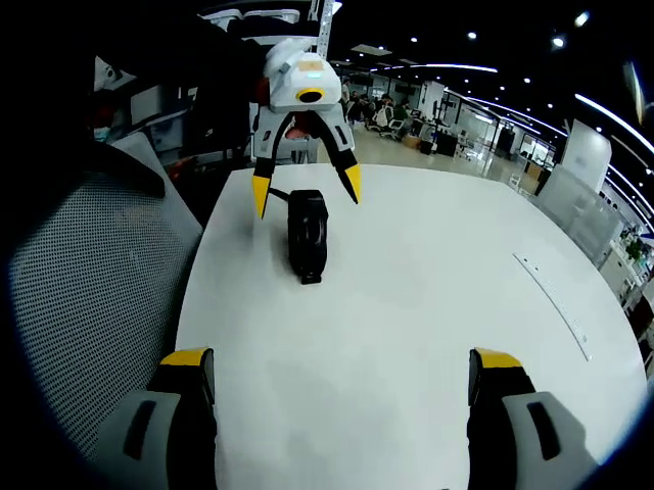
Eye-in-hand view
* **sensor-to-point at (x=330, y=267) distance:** 27.8cm
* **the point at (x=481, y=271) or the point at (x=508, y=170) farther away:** the point at (x=508, y=170)
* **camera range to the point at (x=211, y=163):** 84.7cm
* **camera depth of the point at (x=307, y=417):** 14.0cm
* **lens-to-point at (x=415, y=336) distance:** 20.9cm
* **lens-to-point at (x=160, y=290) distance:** 20.7cm
